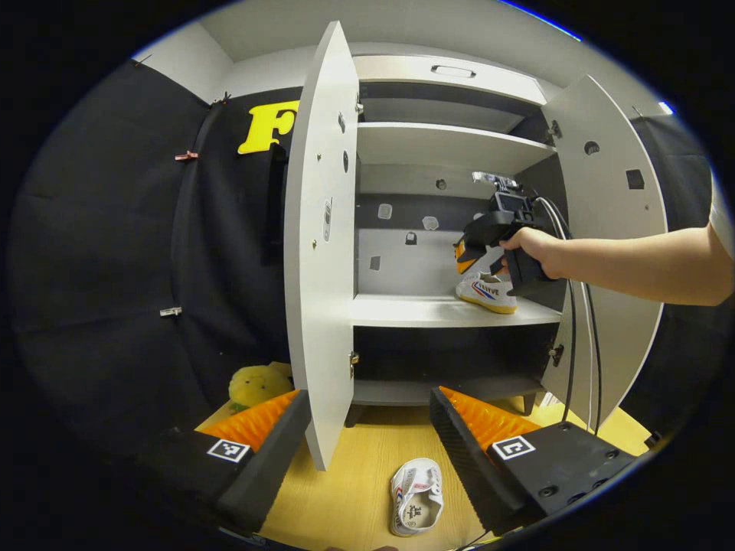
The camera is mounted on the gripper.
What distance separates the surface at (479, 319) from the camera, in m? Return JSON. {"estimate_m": 0.435}
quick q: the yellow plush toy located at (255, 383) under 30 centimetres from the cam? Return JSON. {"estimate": false}
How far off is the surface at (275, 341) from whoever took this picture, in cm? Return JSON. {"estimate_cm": 85.5}
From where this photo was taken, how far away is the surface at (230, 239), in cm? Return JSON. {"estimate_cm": 81.9}
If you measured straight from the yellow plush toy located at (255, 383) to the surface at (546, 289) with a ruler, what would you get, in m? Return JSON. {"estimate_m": 0.777}
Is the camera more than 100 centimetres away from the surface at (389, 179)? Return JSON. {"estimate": false}
